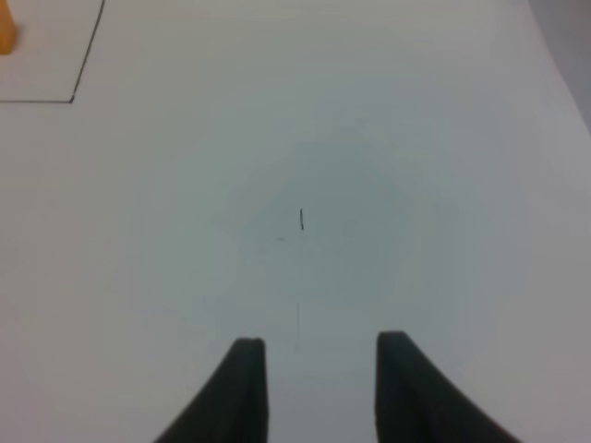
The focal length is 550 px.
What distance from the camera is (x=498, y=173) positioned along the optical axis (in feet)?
1.588

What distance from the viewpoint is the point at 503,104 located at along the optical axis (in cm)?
54.2

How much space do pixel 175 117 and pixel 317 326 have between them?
0.233 metres

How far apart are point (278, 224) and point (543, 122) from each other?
0.930ft

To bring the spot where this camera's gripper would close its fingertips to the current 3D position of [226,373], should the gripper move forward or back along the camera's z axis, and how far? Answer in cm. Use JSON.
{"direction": "back", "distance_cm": 2.0}

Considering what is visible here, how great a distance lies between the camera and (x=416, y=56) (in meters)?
0.583

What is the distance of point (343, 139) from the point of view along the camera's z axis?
19.56 inches

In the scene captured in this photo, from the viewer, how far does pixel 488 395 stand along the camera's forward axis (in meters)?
0.357

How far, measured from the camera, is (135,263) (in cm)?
40.0

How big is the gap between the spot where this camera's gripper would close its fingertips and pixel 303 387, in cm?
24.4

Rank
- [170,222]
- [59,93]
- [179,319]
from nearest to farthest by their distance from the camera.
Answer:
1. [179,319]
2. [170,222]
3. [59,93]

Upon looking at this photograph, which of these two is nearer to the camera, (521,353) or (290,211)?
(521,353)

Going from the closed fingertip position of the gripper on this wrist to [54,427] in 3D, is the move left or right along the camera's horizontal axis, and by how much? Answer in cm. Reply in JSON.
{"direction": "left", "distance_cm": 14.4}

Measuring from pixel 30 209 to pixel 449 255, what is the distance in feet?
1.044

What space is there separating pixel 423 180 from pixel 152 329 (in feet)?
0.826

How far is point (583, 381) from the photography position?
36.7cm

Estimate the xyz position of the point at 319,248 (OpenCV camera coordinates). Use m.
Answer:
(0.019, 0.018, 0.421)

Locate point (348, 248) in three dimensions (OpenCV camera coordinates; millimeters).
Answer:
(42, 18, 423)

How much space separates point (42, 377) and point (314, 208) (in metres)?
0.226

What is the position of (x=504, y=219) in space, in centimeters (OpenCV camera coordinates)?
(17.0, -0.5, 45.2)

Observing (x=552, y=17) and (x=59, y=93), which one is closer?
(x=59, y=93)

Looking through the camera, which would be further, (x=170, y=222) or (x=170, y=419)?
(x=170, y=222)

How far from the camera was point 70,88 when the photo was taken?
49.7cm

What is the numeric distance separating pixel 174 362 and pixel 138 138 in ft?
0.677

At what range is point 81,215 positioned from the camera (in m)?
0.422

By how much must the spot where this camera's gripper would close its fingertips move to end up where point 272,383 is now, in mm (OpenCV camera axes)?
(-18, 69, 233)

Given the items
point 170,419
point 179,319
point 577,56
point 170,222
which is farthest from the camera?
point 577,56
